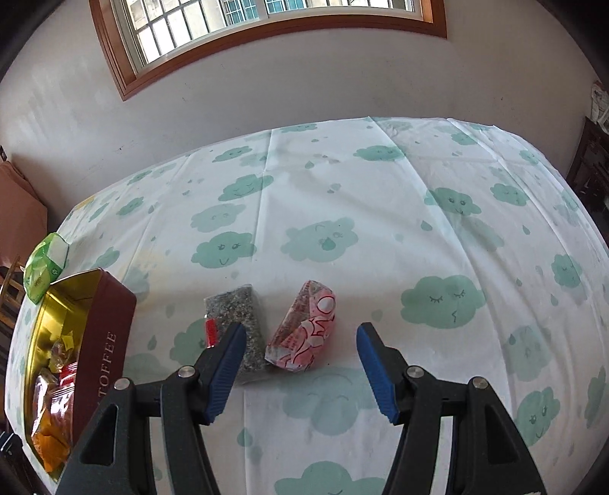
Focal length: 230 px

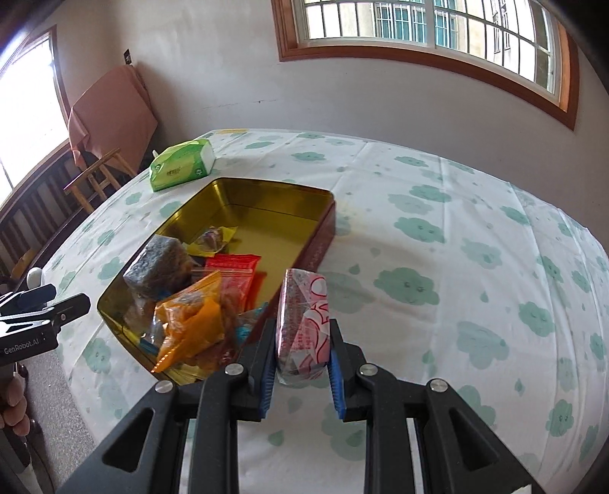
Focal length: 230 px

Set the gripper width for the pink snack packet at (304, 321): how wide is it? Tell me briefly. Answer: Probably around 2.3 centimeters.
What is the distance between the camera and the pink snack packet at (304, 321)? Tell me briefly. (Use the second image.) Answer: Its depth is about 10.0 centimeters.
